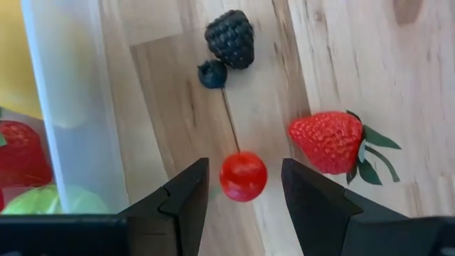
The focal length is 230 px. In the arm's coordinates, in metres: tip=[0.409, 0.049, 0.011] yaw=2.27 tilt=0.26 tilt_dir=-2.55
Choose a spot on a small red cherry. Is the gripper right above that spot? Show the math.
Small red cherry: at (242, 176)
Going straight down, the gripper lands at: (250, 169)
Gap right in the image ≈ -0.004 m
Gap up in the image ≈ -0.003 m
Image right, in the arm's axes = (cos(yaw), sin(yaw)) = (cos(2.27), sin(2.27)) = (-0.644, 0.765)
Image up, in the arm's axes = (-sin(yaw), cos(yaw)) = (-0.765, -0.644)
Move = gap right × image right + gap up × image up = -0.004 × (-0.644, 0.765) + (-0.003) × (-0.765, -0.644) = (0.005, -0.001) m
Goal = tip + move = (0.409, 0.049) + (0.005, -0.001) = (0.414, 0.048) m
Length of the move = √(0.005² + (-0.001)²) = 0.005 m
Lined up (within 0.02 m)? 0.005 < 0.02, so yes
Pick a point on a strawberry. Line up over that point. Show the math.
Strawberry: at (327, 141)
Going straight down, the gripper lands at: (250, 169)
Gap right in the image ≈ 0.034 m
Gap up in the image ≈ 0.014 m
Image right, in the arm's axes = (cos(yaw), sin(yaw)) = (cos(2.27), sin(2.27)) = (-0.644, 0.765)
Image up, in the arm's axes = (-sin(yaw), cos(yaw)) = (-0.765, -0.644)
Move = gap right × image right + gap up × image up = 0.034 × (-0.644, 0.765) + 0.014 × (-0.765, -0.644) = (-0.033, 0.017) m
Goal = tip + move = (0.409, 0.049) + (-0.033, 0.017) = (0.376, 0.066) m
Length of the move = √((-0.033)² + 0.017²) = 0.037 m
Lined up before moving (within 0.02 m)? 0.037 ≥ 0.02, so no
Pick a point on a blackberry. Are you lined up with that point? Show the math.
Blackberry: at (230, 28)
Going straight down, the gripper lands at: (250, 169)
Gap right in the image ≈ -0.010 m
Gap up in the image ≈ 0.064 m
Image right, in the arm's axes = (cos(yaw), sin(yaw)) = (cos(2.27), sin(2.27)) = (-0.644, 0.765)
Image up, in the arm's axes = (-sin(yaw), cos(yaw)) = (-0.765, -0.644)
Move = gap right × image right + gap up × image up = -0.010 × (-0.644, 0.765) + 0.064 × (-0.765, -0.644) = (-0.043, -0.049) m
Goal = tip + move = (0.409, 0.049) + (-0.043, -0.049) = (0.366, 0.000) m
Length of the move = √((-0.043)² + (-0.049)²) = 0.065 m
Lined up (within 0.02 m)? 0.065 ≥ 0.02, so no
